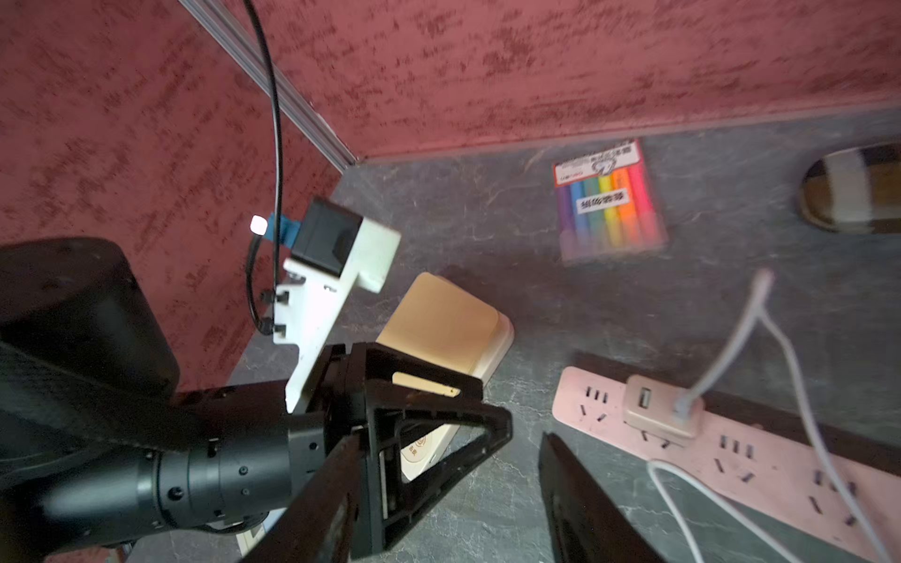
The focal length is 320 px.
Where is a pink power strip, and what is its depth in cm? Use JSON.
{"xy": [758, 467], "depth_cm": 19.7}
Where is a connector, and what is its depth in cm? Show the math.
Location: (649, 401)
Endpoints: (654, 435), (669, 384)
Span in the image = √((669 − 654)² + (435 − 384)²) = 53 px
Actual span ≈ 3.1 cm
Depth = focal length × actual span / span in the image = 320 × 3.1 / 53 = 18.7 cm
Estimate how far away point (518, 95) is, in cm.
43.1
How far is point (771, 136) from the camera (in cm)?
30.7
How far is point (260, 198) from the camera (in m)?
0.596
